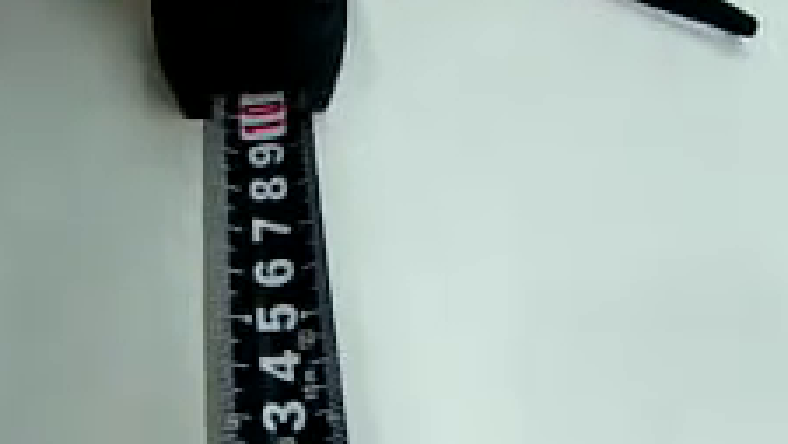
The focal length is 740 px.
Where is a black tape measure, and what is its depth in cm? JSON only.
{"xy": [278, 393], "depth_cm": 12.8}
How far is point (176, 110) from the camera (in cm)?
18.3
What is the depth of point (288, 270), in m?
0.14
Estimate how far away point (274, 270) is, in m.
0.14
